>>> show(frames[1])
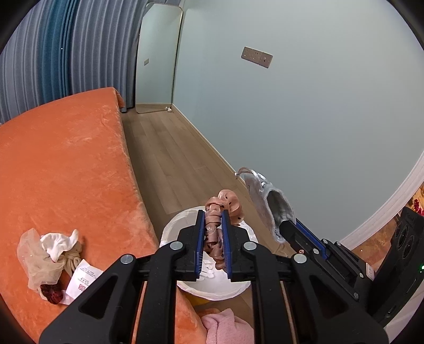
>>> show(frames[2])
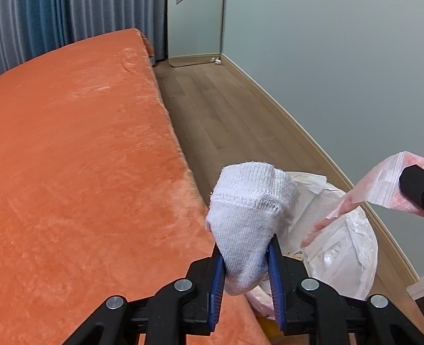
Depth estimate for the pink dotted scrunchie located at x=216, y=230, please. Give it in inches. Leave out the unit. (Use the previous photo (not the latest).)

4.4

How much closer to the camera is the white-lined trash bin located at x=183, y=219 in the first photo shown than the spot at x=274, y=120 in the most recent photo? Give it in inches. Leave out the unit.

37.8

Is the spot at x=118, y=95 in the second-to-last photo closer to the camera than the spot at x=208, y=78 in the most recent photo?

yes

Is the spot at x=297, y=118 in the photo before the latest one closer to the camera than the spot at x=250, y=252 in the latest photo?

no

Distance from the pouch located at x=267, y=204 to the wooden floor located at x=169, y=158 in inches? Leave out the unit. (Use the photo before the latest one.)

50.0

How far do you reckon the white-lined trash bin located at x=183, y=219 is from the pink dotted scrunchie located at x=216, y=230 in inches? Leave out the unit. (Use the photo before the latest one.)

13.3

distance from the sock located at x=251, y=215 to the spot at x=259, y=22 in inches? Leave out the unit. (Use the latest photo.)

63.9

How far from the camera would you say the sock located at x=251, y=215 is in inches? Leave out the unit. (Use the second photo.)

3.9

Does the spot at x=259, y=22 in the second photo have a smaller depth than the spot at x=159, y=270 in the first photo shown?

no

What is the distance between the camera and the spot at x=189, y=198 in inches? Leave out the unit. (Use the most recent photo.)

16.0

